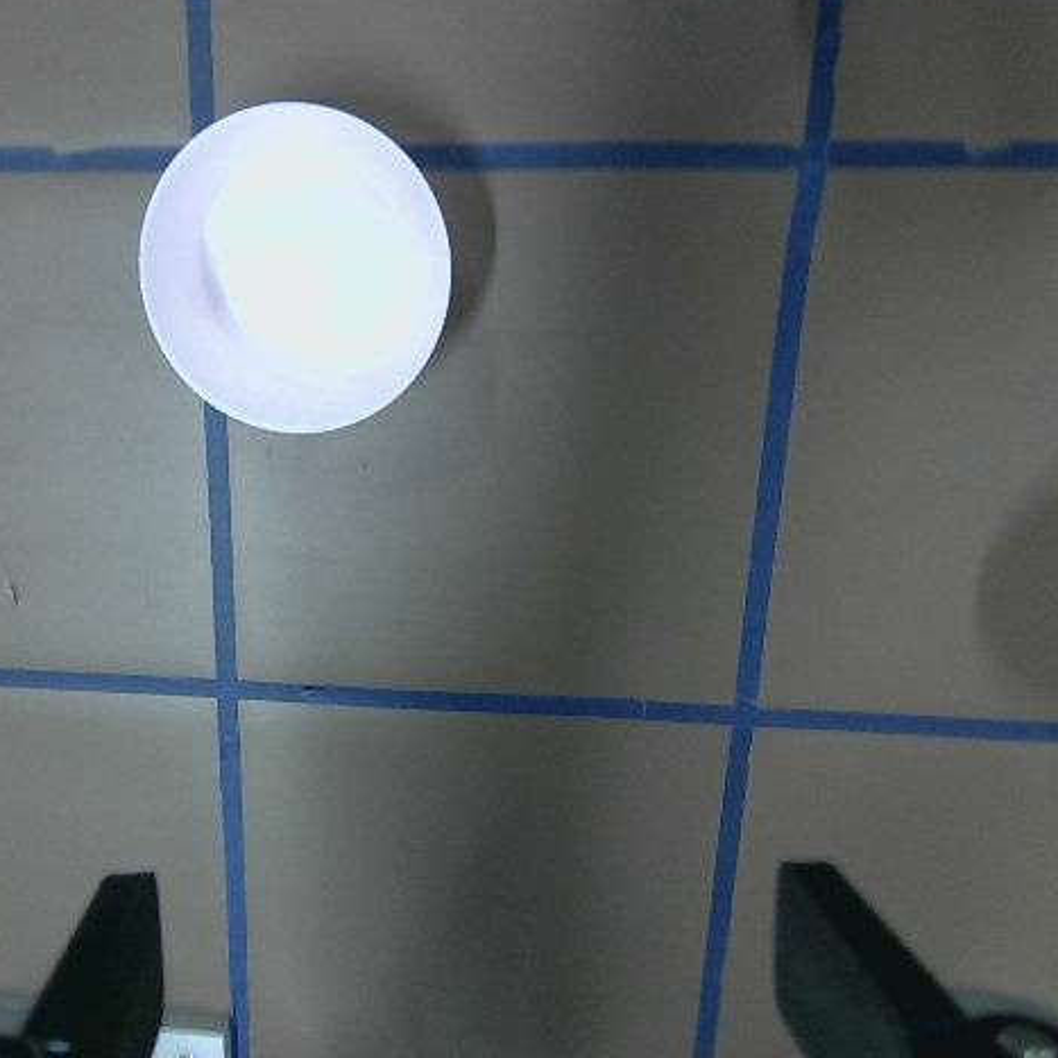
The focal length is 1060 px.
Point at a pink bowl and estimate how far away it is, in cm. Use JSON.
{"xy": [295, 263], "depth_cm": 44.4}
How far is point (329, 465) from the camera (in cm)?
47.8
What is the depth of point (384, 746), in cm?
52.5
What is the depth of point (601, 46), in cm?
40.6
